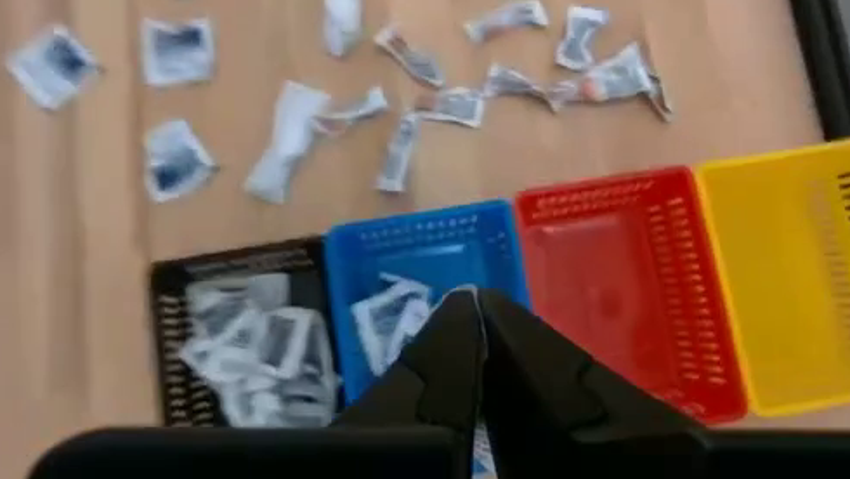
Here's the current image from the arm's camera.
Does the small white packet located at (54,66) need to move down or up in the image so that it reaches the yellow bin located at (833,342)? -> Down
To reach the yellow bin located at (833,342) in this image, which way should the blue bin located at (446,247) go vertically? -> Down
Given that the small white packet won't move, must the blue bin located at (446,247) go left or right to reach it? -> Left
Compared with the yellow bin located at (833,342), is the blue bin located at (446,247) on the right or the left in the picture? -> Left
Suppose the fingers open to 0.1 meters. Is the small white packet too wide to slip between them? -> Nope
